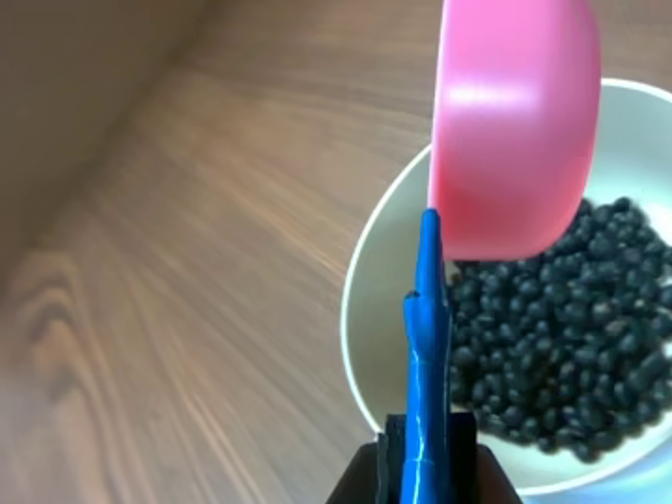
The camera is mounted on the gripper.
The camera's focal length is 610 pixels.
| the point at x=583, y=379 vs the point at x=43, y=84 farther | the point at x=43, y=84 |
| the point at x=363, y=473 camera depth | 80 millimetres |
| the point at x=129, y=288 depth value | 645 millimetres |
